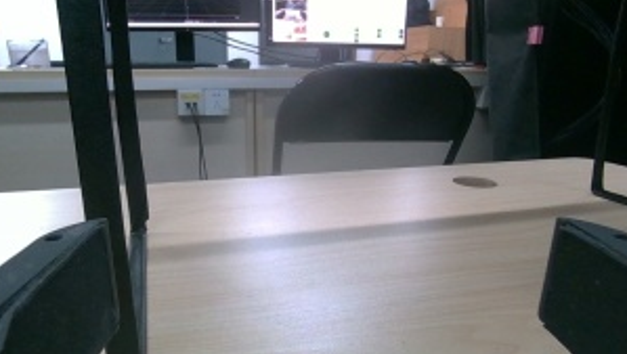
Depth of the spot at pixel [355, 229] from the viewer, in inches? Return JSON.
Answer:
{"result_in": 15.0}
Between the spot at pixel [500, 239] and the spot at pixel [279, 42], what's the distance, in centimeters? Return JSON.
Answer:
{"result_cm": 157.8}
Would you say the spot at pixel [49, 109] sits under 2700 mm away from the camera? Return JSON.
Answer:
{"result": true}
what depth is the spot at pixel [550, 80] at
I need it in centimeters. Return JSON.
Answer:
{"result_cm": 146.1}
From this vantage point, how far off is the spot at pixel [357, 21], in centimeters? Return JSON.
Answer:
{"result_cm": 187.9}
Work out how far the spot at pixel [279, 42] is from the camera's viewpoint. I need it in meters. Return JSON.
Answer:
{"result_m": 1.811}
